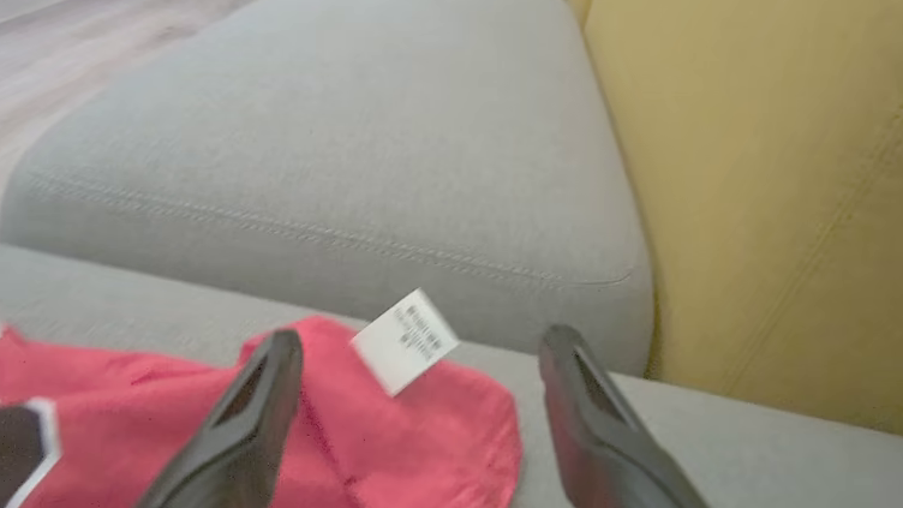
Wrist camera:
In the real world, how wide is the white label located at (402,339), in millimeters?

33 mm

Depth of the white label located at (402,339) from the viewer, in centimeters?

21.4 cm

